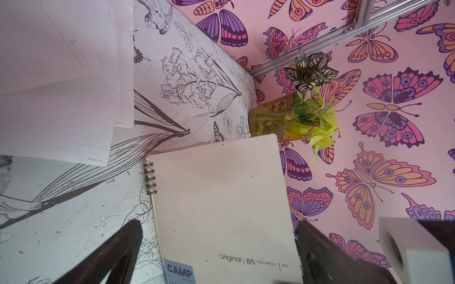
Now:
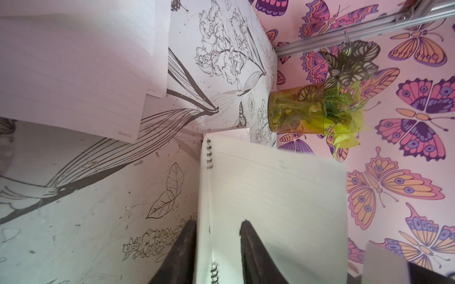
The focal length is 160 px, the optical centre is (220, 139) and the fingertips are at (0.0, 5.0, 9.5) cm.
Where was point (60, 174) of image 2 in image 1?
[43, 192]
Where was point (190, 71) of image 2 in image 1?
[156, 104]
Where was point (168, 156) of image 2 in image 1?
[140, 174]
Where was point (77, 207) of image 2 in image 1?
[58, 217]
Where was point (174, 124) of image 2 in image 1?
[144, 147]
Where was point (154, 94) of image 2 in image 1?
[122, 126]
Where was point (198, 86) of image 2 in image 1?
[165, 114]
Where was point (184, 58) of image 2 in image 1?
[149, 95]
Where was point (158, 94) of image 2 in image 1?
[126, 125]
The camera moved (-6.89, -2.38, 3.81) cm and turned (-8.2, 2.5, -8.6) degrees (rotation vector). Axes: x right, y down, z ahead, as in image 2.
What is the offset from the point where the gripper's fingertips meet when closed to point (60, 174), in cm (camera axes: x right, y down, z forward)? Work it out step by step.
Match in image 1: (43, 192)
Lens distortion: small
With the camera's turn undone = (43, 192) rotated by (8.2, -2.5, 8.6) degrees = (27, 142)
Shift in x = 27 - 60 = -33 px
Pixels from centre = 27 - 220 = -193 px
Depth = (focal length * move right - pixels from centre * move ahead) / shift = (160 * (-6.89) - (-193) * 3.81) / (-33) = (-1102.4 - (-735.33)) / (-33) = -367.07 / (-33) = 11.1 cm
Right of the camera: about -11.2 cm
Down from the camera: about 2.3 cm
Offset = (right, down, depth) - fingertips = (-11.2, 2.3, 11.1) - (0.0, 5.0, 9.5) = (-11.2, -2.7, 1.6) cm
If I closed now, would that point be between the fingertips? no
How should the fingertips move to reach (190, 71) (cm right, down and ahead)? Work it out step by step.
Match in image 1: (156, 104)
Lens distortion: small
With the camera's turn undone = (156, 104) rotated by (8.2, -2.5, 8.6) degrees = (153, 68)
Shift in x = 153 - 190 = -37 px
Pixels from centre = 153 - 220 = -67 px
Depth = (focal length * move right - pixels from centre * move ahead) / shift = (160 * (-6.89) - (-67) * 3.81) / (-37) = (-1102.4 - (-255.27)) / (-37) = -847.13 / (-37) = 22.9 cm
Right of the camera: about -4.3 cm
Down from the camera: about -9.1 cm
Offset = (right, down, depth) - fingertips = (-4.3, -9.1, 22.9) - (0.0, 5.0, 9.5) = (-4.3, -14.1, 13.4) cm
If I closed now, would that point be between the fingertips? no
